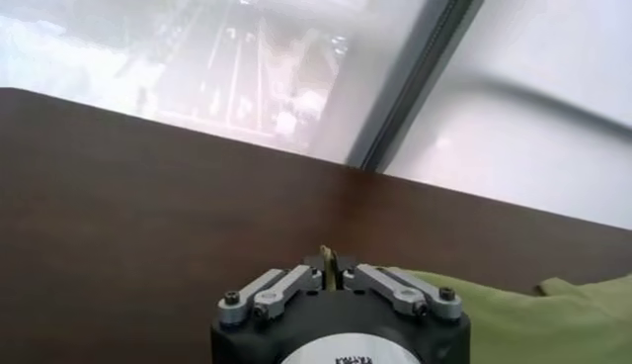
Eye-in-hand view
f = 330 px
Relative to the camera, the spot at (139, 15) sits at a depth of 0.461 metres.
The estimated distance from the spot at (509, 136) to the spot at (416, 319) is 0.658 metres.
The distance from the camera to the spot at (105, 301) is 0.234 metres.
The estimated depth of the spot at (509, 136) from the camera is 0.676 metres.
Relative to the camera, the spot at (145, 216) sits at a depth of 0.296 metres.
